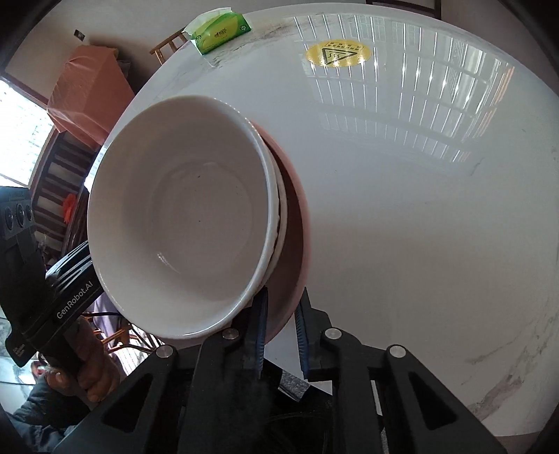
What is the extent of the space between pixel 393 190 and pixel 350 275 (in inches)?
3.10

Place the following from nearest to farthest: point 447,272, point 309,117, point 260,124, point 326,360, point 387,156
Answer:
1. point 326,360
2. point 447,272
3. point 387,156
4. point 309,117
5. point 260,124

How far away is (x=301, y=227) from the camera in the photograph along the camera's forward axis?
10.0 cm

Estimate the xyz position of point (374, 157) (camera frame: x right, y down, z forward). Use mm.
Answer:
(85, -71, 168)

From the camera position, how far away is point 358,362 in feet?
0.198

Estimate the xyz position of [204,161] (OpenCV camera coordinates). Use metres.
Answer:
(-0.047, -0.049, 0.127)

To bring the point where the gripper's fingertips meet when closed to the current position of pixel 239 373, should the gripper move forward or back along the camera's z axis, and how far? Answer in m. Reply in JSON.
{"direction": "back", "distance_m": 0.068}

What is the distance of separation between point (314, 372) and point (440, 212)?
157mm

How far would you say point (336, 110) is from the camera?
19.2 cm

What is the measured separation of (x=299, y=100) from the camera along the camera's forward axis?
212 mm

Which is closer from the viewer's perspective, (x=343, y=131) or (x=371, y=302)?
(x=371, y=302)

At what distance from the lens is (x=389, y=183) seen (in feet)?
0.522

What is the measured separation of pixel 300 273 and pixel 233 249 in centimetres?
5.0

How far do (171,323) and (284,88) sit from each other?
274 millimetres

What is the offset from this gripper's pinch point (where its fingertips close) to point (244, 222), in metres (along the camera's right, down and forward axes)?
(-0.021, -0.045, -0.002)

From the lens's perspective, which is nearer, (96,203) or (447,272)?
(96,203)

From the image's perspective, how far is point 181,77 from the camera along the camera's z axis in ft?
1.150

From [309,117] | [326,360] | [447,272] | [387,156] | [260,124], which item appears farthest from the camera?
[260,124]

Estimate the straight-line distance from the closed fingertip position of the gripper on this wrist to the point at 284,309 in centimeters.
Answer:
2.8

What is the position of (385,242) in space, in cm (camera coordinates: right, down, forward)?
(8.3, 0.4, 15.1)

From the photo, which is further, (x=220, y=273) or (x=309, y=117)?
(x=309, y=117)

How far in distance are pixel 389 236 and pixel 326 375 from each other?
0.122 metres

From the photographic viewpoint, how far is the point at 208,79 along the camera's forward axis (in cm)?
29.6

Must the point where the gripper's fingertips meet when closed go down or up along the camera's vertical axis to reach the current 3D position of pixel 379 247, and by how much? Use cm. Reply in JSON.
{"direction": "up", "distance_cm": 2.9}

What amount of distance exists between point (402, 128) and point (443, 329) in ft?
0.600

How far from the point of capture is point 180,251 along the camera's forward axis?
143mm

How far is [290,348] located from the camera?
0.158m
